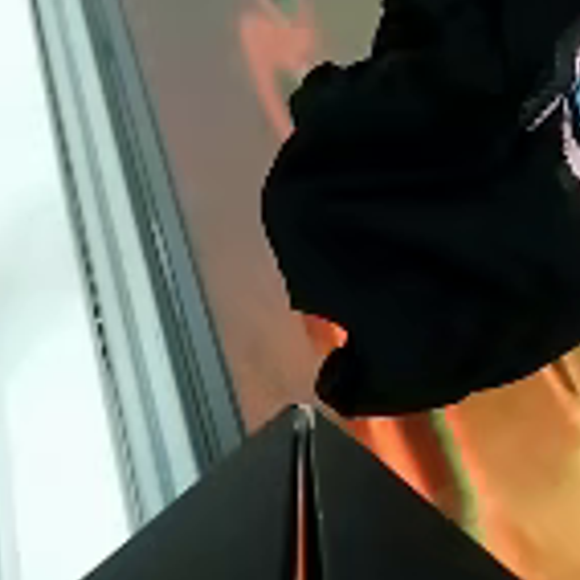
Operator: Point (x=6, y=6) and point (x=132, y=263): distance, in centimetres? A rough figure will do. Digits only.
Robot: 36
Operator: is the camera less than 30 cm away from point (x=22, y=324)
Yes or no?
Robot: no
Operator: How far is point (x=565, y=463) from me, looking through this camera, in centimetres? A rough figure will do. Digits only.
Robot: 43
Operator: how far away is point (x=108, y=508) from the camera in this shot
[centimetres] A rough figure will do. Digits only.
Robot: 51
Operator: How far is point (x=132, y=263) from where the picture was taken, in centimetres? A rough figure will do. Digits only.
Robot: 62
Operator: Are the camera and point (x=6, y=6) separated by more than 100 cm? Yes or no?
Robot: no
